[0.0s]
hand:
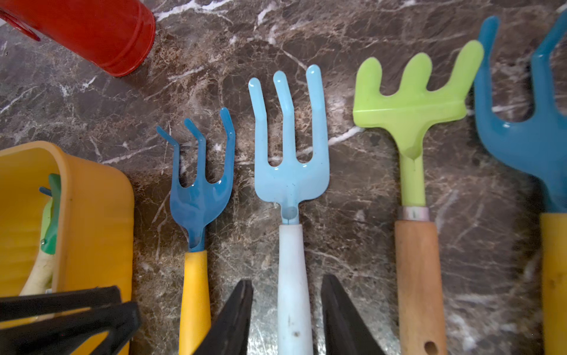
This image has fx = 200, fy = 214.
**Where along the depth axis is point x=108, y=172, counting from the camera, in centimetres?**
About 18.9 cm.

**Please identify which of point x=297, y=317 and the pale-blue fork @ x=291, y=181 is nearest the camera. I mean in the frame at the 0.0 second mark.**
Point x=297, y=317 is in front.

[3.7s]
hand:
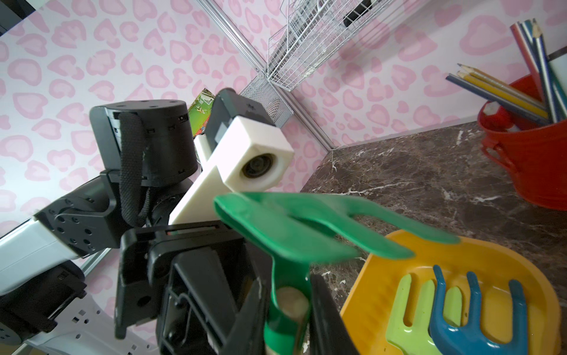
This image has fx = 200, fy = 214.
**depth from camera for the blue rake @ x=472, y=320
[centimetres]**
That's 21.8 cm.

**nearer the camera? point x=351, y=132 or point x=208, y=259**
It's point x=208, y=259.

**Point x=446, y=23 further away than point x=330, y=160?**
no

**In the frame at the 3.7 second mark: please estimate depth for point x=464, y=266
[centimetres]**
About 24.4 cm.

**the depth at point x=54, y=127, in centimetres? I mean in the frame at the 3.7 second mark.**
Approximately 54.2 cm.

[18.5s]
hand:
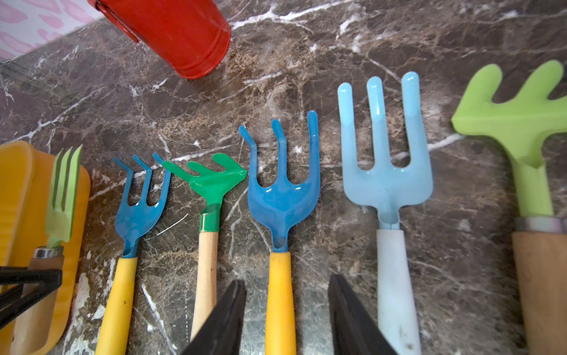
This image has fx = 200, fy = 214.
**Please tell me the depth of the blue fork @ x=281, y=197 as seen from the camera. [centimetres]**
It's 18.1 cm away.

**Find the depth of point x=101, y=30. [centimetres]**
Maybe 36.3 cm.

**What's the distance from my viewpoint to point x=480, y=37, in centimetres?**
It's 16.6 cm away.

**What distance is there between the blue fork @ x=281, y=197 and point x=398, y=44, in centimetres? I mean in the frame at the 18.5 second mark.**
I get 17.3 cm.

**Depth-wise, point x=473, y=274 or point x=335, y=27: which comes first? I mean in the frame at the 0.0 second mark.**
Point x=473, y=274 is closer to the camera.

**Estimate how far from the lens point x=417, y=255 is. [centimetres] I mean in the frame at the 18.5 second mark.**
About 15.0 cm from the camera.

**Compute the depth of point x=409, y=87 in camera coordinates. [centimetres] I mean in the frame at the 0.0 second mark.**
Close to 13.4 cm.

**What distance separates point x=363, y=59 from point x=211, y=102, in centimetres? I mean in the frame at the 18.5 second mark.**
Somewhere around 17.5 cm.

